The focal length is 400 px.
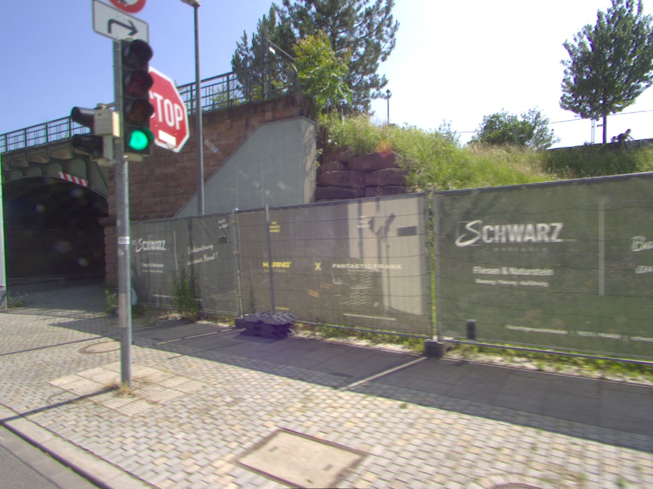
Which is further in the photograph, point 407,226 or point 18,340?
point 18,340

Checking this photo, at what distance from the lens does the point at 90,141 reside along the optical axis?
421 centimetres

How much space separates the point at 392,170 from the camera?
1121 centimetres

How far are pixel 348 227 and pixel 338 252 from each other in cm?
37

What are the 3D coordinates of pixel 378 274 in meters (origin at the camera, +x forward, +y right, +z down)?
(5.39, 0.69, 0.39)

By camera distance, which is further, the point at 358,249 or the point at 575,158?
the point at 575,158

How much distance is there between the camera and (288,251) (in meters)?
6.29

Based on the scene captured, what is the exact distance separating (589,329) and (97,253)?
36.0 meters

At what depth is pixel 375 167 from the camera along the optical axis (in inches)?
462

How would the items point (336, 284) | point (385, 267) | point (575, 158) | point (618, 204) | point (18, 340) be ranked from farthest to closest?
point (575, 158) → point (18, 340) → point (336, 284) → point (385, 267) → point (618, 204)

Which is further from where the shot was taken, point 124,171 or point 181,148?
point 181,148

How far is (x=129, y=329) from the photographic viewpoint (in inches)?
285

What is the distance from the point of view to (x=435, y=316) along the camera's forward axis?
211 inches

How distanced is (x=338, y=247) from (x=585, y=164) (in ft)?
57.9

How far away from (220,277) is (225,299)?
0.40 metres

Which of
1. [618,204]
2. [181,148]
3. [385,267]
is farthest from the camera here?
[385,267]

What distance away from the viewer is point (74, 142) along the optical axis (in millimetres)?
4181

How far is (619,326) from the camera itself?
4000mm

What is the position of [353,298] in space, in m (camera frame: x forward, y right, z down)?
(5.68, 0.38, 0.74)

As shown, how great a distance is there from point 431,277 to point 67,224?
110 feet

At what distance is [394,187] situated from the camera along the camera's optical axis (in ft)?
36.5

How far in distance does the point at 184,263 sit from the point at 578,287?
6636mm

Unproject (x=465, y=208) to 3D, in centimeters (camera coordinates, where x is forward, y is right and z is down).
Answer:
(470, 163, -41)
